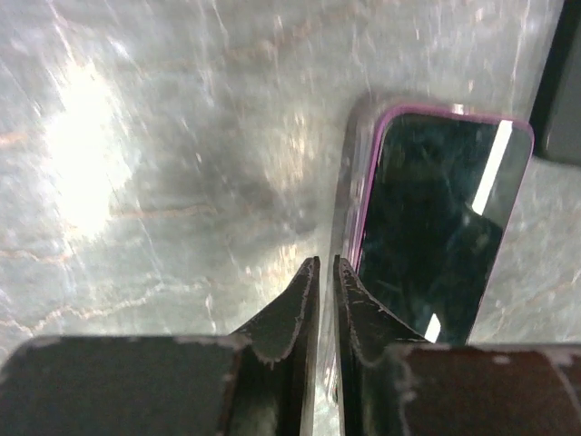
The spot at pixel (400,305) or the spot at pixel (120,85), which one's closer?
a. the spot at pixel (120,85) b. the spot at pixel (400,305)
=> a
What's the straight distance from the spot at pixel (120,85) over to the spot at pixel (329,255)?
a. 6.9 cm b. 10.2 cm
=> b
What's the distance from my viewpoint to the spot at pixel (418,257)?
a. 33.3 cm b. 16.5 cm c. 23.4 cm d. 47.3 cm
=> b
Can you estimate how far the spot at pixel (357,82) is from the spot at pixel (397,162)?
a. 3.5 cm b. 6.1 cm
=> a
Tell me the distance from the viewpoint to the spot at pixel (130,301).
a. 30.2 cm b. 8.2 cm c. 15.8 cm d. 4.3 cm
=> c
Is the camera closer to the spot at pixel (397,162) than to the spot at pixel (329,255)?
a. Yes b. No
=> a
How far is the spot at pixel (130,301) located from the spot at pixel (418,257)?
a. 11.8 cm b. 5.6 cm c. 24.7 cm d. 2.7 cm
=> a
